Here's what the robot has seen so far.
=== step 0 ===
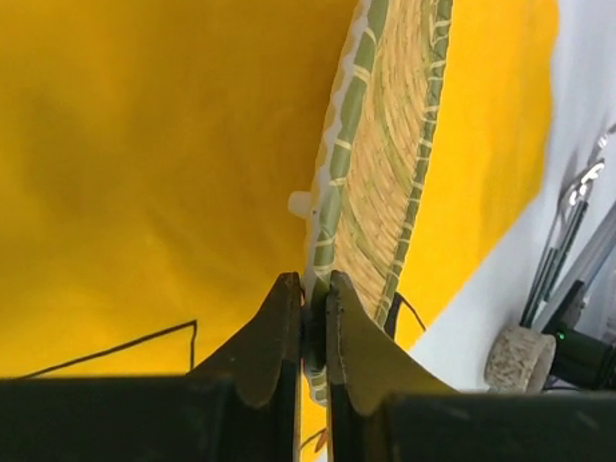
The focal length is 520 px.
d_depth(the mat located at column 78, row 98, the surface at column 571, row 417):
0.105 m.
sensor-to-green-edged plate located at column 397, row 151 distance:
0.213 m.
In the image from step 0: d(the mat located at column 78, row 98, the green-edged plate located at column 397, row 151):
0.124 m.
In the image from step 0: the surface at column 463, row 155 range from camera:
0.319 m.
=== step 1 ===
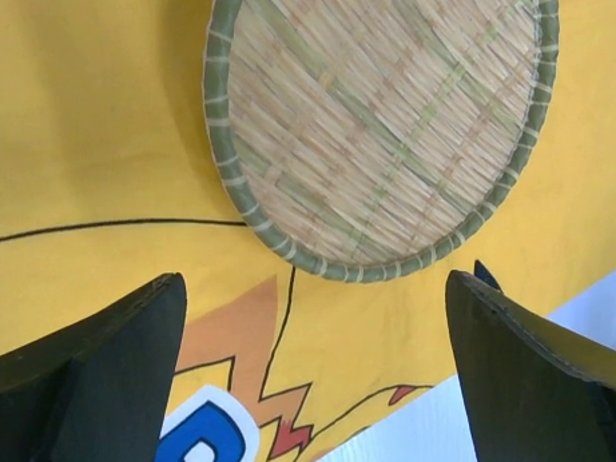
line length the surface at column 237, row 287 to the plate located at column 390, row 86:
0.110 m.
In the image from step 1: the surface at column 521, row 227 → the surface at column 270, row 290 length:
0.171 m.
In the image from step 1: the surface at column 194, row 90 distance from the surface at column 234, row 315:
0.099 m.
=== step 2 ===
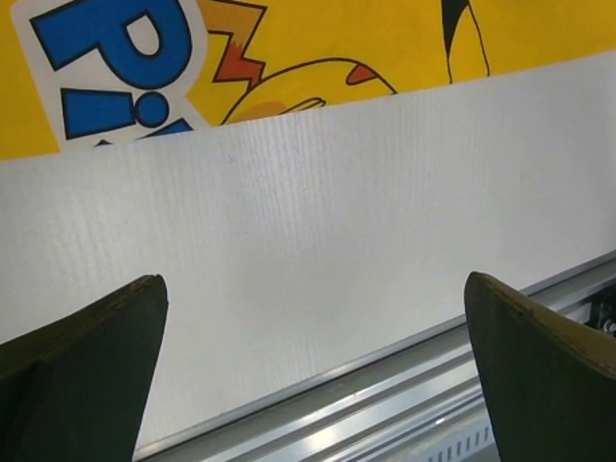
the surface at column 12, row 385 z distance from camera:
0.077 m.
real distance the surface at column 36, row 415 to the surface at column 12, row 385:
0.009 m.
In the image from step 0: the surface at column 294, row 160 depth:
0.207 m.
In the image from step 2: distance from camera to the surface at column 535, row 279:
0.455 m.
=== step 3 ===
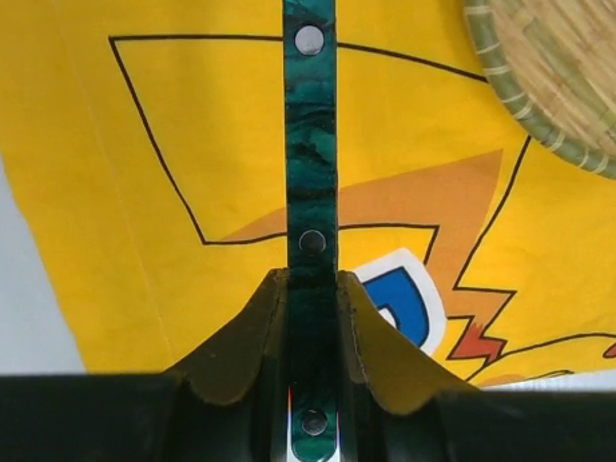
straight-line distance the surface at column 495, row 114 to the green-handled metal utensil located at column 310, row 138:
0.118 m.
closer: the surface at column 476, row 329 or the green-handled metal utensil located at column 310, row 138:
The green-handled metal utensil located at column 310, row 138.
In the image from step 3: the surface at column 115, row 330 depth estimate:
0.248 m.
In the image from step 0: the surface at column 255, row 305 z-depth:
0.217 m.
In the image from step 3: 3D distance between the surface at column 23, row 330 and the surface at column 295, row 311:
0.184 m.
